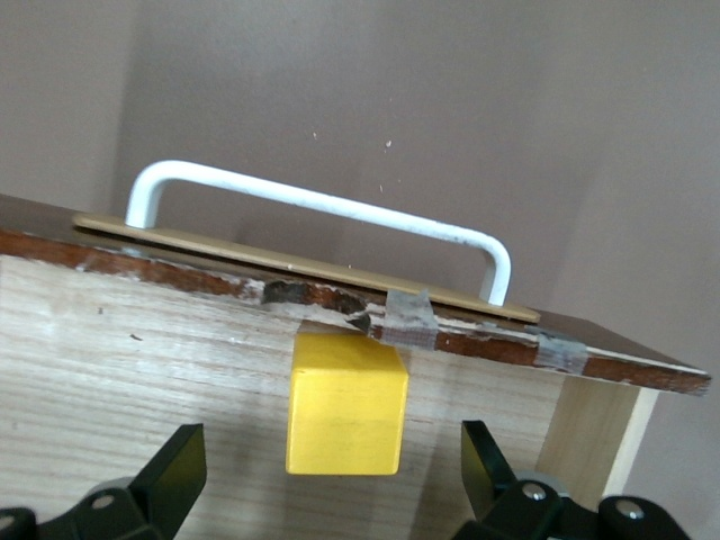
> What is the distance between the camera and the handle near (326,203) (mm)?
182 mm
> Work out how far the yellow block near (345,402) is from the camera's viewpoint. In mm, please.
177 mm
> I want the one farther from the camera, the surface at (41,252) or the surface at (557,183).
the surface at (557,183)
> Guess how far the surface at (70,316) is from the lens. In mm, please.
206 mm
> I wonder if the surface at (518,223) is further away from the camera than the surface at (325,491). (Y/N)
Y
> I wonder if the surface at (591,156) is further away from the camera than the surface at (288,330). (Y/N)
Y
